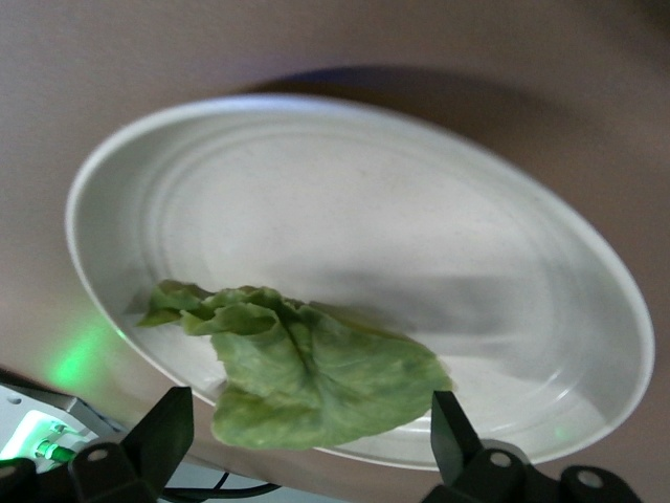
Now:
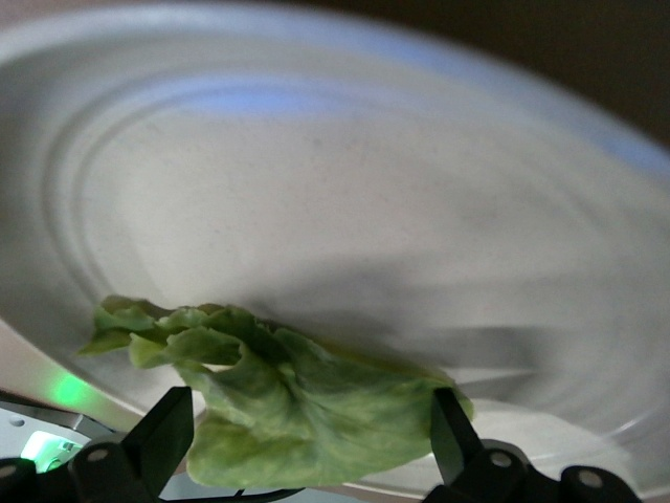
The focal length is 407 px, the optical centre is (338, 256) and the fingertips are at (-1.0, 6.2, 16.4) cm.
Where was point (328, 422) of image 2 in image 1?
[334, 392]
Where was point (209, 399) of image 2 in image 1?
[231, 372]
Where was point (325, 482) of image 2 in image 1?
[327, 443]
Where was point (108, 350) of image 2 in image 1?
[159, 324]
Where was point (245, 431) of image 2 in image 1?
[261, 399]
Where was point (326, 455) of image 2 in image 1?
[330, 421]
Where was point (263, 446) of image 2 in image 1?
[276, 412]
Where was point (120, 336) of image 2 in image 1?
[169, 314]
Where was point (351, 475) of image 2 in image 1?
[349, 437]
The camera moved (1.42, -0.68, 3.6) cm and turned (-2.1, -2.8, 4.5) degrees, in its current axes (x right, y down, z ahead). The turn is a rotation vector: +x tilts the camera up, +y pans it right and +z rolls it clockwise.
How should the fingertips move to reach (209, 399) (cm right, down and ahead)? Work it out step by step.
Match in image 1: (231, 372)
Lens distortion: small
Without the rotation = (231, 372) rotated by (2.1, 2.8, -4.5) degrees = (262, 362)
Shift in x = 262 - 209 = 53 px
Pixels from centre = 262 - 338 = -76 px
Depth = (focal length × move right - pixels from centre × move ahead) / shift = (407 × 1.42 - (-76) × 3.6) / 53 = (577.94 - (-273.6)) / 53 = 851.54 / 53 = 16.1 cm
Right of the camera = (x - centre x) × depth / focal length = (209 - 338) × 16.1 / 407 = -5.1 cm
Down from the camera = (y - centre y) × depth / focal length = (399 - 256) × 16.1 / 407 = 5.7 cm
Offset = (right, down, depth) - fingertips = (-5.1, 5.7, 16.1) - (-1.0, 6.2, 16.4) = (-4.1, -0.5, -0.3) cm
Would closing now pinch that exact spot? maybe
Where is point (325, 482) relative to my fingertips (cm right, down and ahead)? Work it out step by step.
Match in image 1: (327, 443)
Lens distortion: small
Without the rotation = (327, 443) rotated by (2.1, 2.8, -4.5) degrees = (361, 425)
Shift in y = 425 - 482 = -57 px
Pixels from centre = 425 - 256 = 169 px
Depth = (focal length × move down - pixels from centre × move ahead) / shift = (407 × (-0.68) - 169 × 3.6) / (-57) = (-276.76 - 608.4) / (-57) = -885.16 / (-57) = 15.5 cm
Right of the camera = (x - centre x) × depth / focal length = (325 - 338) × 15.5 / 407 = -0.5 cm
Down from the camera = (y - centre y) × depth / focal length = (482 - 256) × 15.5 / 407 = 8.6 cm
Offset = (right, down, depth) - fingertips = (-0.5, 8.6, 15.5) - (-1.0, 6.2, 16.4) = (0.5, 2.4, -0.9) cm
Would closing now pinch that exact spot? no
